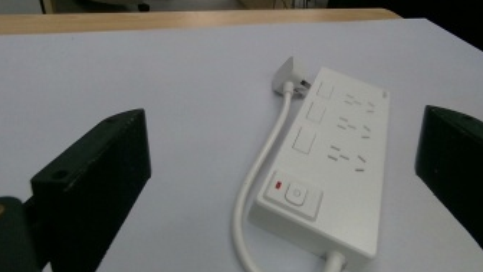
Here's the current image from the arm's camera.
how far and which way, in camera directions (left/right, up/down, forward/back), is the plug at (291, 71) from the power strip at (316, 205)? (Unit: centimeters)
left 0.3 cm, then up 10.5 cm, then forward 11.9 cm
Is a gripper opening of 4 cm too small to fit around the power strip? Return a boolean.
true
